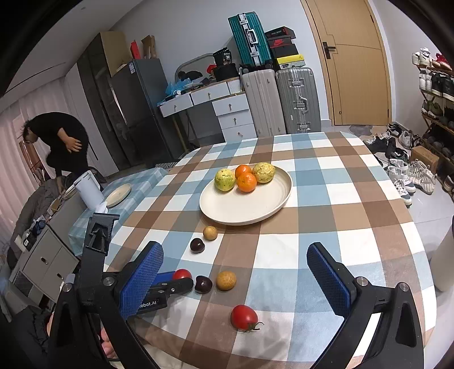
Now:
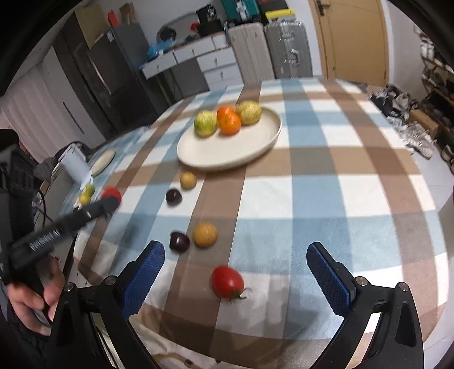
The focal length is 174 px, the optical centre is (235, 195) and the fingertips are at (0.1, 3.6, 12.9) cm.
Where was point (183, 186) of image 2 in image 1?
[205, 237]
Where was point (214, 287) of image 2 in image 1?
[233, 321]
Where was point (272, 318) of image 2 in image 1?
[280, 345]
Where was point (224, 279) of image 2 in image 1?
[242, 314]
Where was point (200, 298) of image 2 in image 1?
[219, 330]
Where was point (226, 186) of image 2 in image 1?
[243, 240]
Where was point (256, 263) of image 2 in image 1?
[267, 304]
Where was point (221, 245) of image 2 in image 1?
[238, 289]
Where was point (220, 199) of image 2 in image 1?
[238, 251]
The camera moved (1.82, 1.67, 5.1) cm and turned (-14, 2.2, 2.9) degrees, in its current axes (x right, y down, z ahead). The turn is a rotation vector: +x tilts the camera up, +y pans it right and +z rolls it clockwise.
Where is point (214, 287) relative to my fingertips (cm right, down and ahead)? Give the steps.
Same point in image 1: (233, 321)
Lens distortion: too large to triangulate
Depth by eye ≈ 15.7 cm
Right of the camera ≈ -2.1 cm
Down from the camera ≈ 9.2 cm
From the fingertips = (right, down, depth) - fingertips = (-2.1, 9.2, 15.7) - (0.1, 3.6, 12.9) = (-2.2, 5.6, 2.8) cm
Between the fingers? no
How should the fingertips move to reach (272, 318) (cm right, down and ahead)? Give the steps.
Same point in image 1: (280, 345)
Lens distortion: too large to triangulate
Depth by eye ≈ 13.8 cm
Right of the camera ≈ 3.7 cm
Down from the camera ≈ 12.2 cm
From the fingertips = (right, down, depth) - fingertips = (3.7, 12.2, 13.8) - (0.1, 3.6, 12.9) = (3.6, 8.6, 0.9) cm
Between the fingers? no
